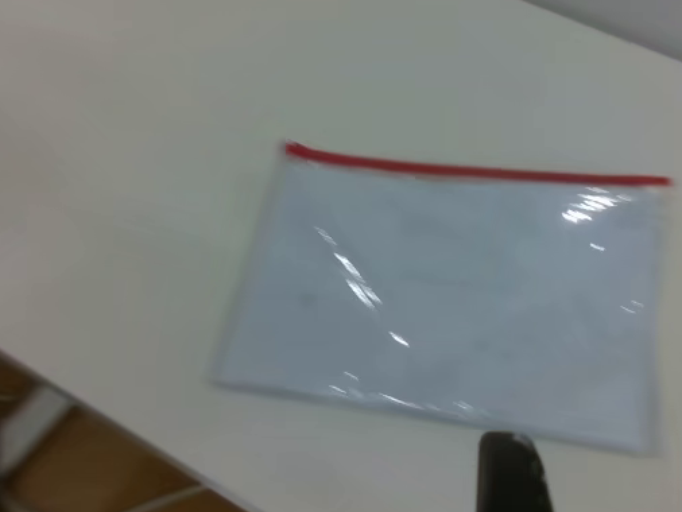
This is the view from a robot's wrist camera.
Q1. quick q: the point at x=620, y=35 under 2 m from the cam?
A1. yes

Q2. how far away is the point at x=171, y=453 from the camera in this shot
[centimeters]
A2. roughly 55.5 cm

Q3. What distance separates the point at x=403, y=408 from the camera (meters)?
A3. roughly 0.570 m

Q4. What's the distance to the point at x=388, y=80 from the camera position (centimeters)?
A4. roughly 75.7 cm

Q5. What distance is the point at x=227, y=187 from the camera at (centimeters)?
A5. roughly 68.7 cm

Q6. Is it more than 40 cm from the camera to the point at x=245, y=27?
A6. yes

